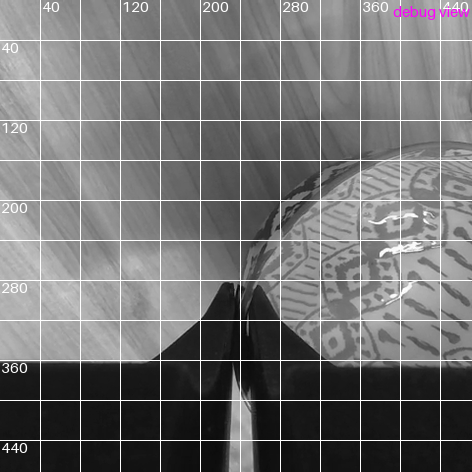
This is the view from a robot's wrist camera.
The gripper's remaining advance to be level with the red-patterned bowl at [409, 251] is 26 mm.
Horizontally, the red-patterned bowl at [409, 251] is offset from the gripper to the right.
